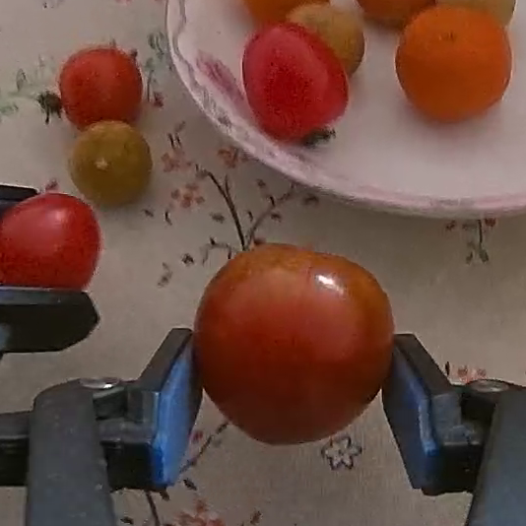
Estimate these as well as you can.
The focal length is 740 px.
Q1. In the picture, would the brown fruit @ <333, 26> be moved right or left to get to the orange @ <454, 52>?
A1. right

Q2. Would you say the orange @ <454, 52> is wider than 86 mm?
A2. no

